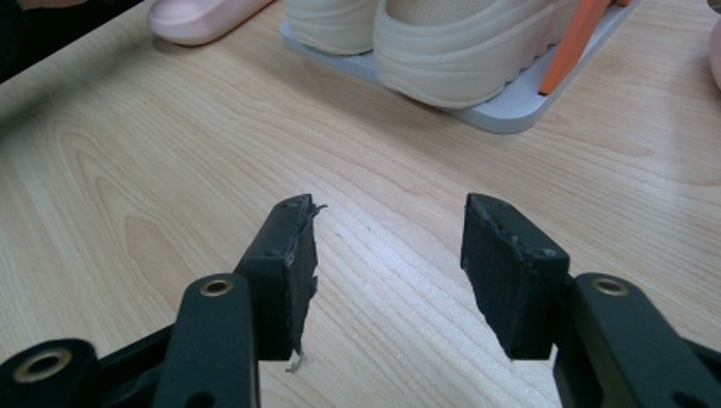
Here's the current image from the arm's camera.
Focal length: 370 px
Q1. Along the viewing direction, how far away is the point at x=232, y=318, in millimeters? Leave out the unit.
A1. 61

Q2. 480 millimetres: is the cream shoes at x=451, y=43 farther than that from the camera?
A2. no

Q3. Estimate the real-world distance between the point at x=453, y=43 and the point at x=565, y=136. (in millimeters) Leave out the unit.
A3. 88

Q4. Distance from the point at x=596, y=209 to the cream shoes at x=451, y=43, in millimeters? Leave out the unit.
A4. 114

Q5. Tell me the distance from the viewpoint to the point at x=141, y=376. (in millimeters) Leave out the unit.
A5. 63

Q6. What distance is the point at x=565, y=136 from the camera at, in millimeters? Leave out the unit.
A6. 217

Q7. How big is the depth gap between the point at x=473, y=33 and the point at x=201, y=352, in millimeters? Leave out the unit.
A7. 140

